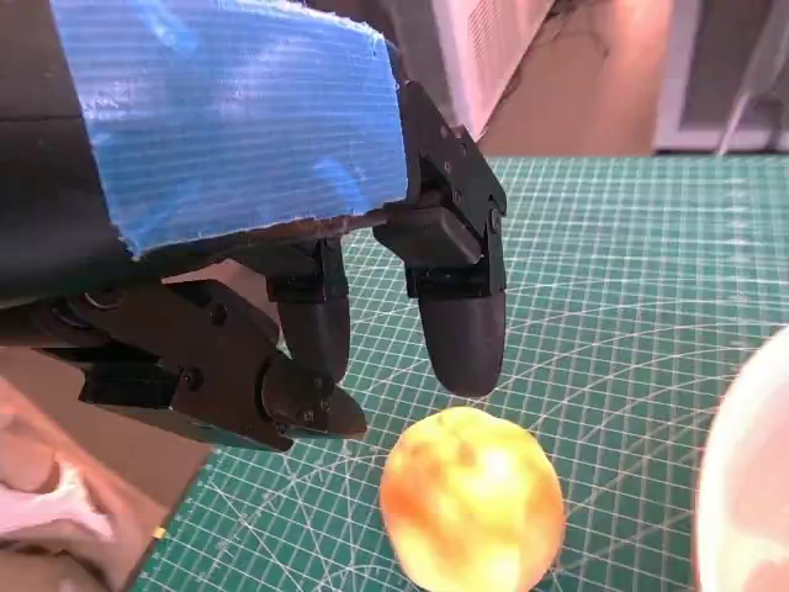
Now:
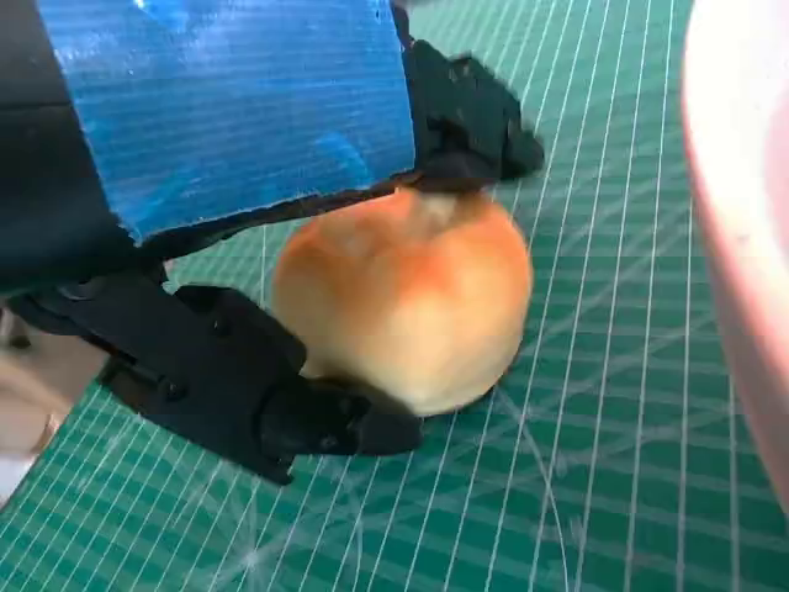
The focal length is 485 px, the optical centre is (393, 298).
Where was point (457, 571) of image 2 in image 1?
out of view
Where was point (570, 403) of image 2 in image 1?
[587, 567]
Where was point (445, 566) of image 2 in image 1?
out of view
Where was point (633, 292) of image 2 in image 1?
[630, 487]
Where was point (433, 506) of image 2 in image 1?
out of view
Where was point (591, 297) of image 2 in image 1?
[602, 485]
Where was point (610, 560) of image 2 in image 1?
out of view
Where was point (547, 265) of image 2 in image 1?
[572, 452]
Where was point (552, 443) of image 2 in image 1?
out of view
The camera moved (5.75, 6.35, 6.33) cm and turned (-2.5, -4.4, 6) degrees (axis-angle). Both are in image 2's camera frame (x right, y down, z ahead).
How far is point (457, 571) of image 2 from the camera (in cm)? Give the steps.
In image 1: out of view, so can't triangulate
Depth: about 11.6 cm
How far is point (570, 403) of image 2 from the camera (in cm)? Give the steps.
In image 1: (587, 567)
Lens distortion: small
With the camera's turn undone = (587, 567) rotated by (2.5, 4.4, -6) degrees = (653, 525)
Shift in y = 525 - 403 = 122 px
Pixels from centre = 525 - 298 = 227 px
Depth = (focal length * move down - pixels from centre * move ahead) / shift = (485 * 6.35 - 227 * 6.33) / 122 = (3079.75 - 1436.91) / 122 = 1642.84 / 122 = 13.5 cm
